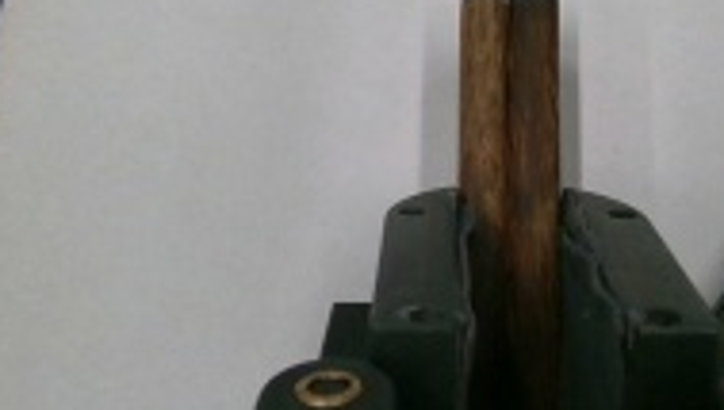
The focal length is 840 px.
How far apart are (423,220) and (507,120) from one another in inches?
0.58

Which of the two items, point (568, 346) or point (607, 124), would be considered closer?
point (568, 346)

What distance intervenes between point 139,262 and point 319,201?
1.00 inches

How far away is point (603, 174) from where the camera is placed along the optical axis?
0.111m

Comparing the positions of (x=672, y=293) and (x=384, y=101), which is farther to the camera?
(x=384, y=101)

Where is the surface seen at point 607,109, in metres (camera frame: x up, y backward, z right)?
(0.013, -0.114, 0.034)

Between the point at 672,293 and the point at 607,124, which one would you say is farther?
the point at 607,124

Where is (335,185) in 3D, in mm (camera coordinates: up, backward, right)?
(3, -115, -3)

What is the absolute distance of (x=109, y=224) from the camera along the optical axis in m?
0.116

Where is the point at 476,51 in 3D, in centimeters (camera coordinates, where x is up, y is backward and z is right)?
(1.7, -9.1, 1.3)

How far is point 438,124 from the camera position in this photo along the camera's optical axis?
4.56 inches

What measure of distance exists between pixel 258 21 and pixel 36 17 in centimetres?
3.3

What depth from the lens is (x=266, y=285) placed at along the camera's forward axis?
0.365 feet

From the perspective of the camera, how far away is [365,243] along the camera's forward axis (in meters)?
0.112

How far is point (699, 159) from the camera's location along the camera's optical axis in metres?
0.111

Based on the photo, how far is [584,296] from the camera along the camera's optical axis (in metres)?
0.077

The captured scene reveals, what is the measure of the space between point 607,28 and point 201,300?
0.068 m

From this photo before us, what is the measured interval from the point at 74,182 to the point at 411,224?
56 mm

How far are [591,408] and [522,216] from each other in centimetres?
2.1

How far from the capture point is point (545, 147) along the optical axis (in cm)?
8.7

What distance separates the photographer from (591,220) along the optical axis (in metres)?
0.084
